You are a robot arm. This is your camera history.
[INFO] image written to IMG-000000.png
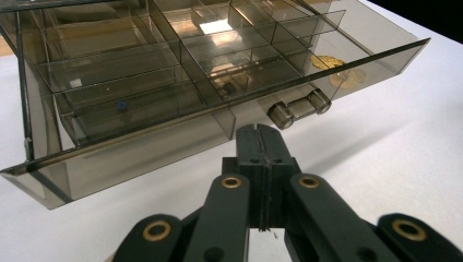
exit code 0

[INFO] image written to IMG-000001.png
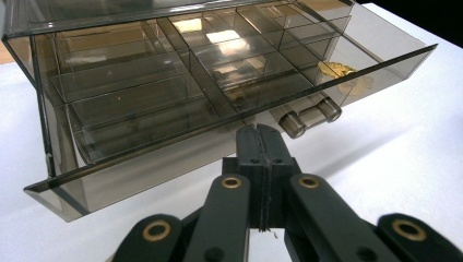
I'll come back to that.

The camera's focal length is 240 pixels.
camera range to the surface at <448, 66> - 0.330 m
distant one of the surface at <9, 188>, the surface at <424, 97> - the surface at <424, 97>
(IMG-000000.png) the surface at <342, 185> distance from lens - 0.184 m
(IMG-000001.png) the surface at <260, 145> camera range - 0.092 m
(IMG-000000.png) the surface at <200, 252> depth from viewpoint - 0.048 m
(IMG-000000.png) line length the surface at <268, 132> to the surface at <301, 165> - 0.103 m
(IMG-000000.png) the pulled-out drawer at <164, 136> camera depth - 0.076 m
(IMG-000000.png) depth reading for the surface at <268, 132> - 0.102 m
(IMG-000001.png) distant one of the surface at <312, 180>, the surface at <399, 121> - the surface at <399, 121>
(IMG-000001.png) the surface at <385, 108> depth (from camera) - 0.259 m
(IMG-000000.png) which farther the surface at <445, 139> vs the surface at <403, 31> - the surface at <445, 139>
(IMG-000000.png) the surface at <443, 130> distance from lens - 0.235 m
